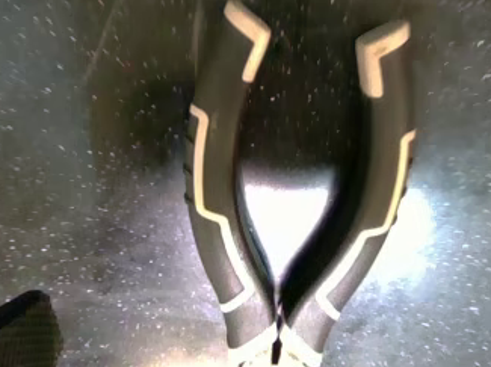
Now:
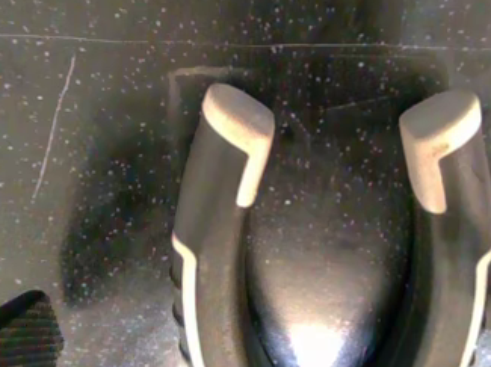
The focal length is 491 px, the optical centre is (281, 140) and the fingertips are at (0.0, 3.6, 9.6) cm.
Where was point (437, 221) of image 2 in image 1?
[376, 106]
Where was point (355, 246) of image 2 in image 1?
[318, 139]
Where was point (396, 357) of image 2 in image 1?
[341, 219]
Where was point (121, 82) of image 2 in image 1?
out of view
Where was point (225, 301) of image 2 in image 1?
[227, 154]
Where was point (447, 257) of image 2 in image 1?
[382, 133]
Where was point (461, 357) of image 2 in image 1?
[387, 212]
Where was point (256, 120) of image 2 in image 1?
[260, 23]
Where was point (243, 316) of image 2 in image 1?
[235, 175]
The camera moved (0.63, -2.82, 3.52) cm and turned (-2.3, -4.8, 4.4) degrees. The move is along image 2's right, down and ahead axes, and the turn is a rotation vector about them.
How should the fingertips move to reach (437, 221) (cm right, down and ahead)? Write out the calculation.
Same point in image 1: (376, 106)
Lens distortion: small
With the camera's turn undone = (376, 106) rotated by (2.3, 4.8, -4.4) degrees = (416, 76)
Disparity in y = 76 - 221 = -145 px
Pixels from centre = 76 - 140 = -64 px
Depth = (focal length * move down - pixels from centre * move ahead) / disparity = (491 * (-2.82) - (-64) * 3.52) / (-145) = (-1384.62 - (-225.28)) / (-145) = -1159.34 / (-145) = 8.0 cm
Right of the camera = (x - centre x) * depth / focal length = (437 - 281) * 8.0 / 491 = 2.5 cm
Down from the camera = (y - centre y) * depth / focal length = (221 - 140) * 8.0 / 491 = 1.3 cm
From the fingertips = (right, down, depth) - fingertips = (2.5, 1.3, 8.0) - (0.0, 3.6, 9.6) = (2.5, -2.3, -1.6) cm
Between the fingers? no
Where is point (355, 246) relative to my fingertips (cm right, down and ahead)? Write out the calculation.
Same point in image 1: (318, 139)
Lens distortion: small
With the camera's turn undone = (318, 139) rotated by (2.3, 4.8, -4.4) degrees = (359, 115)
Disparity in y = 115 - 246 = -131 px
Pixels from centre = 115 - 140 = -25 px
Depth = (focal length * move down - pixels from centre * move ahead) / disparity = (491 * (-2.82) - (-25) * 3.52) / (-131) = (-1384.62 - (-88)) / (-131) = -1296.62 / (-131) = 9.9 cm
Right of the camera = (x - centre x) * depth / focal length = (355 - 281) * 9.9 / 491 = 1.5 cm
Down from the camera = (y - centre y) * depth / focal length = (246 - 140) * 9.9 / 491 = 2.1 cm
From the fingertips = (right, down, depth) - fingertips = (1.5, 2.1, 9.9) - (0.0, 3.6, 9.6) = (1.5, -1.5, 0.3) cm
Between the fingers? maybe
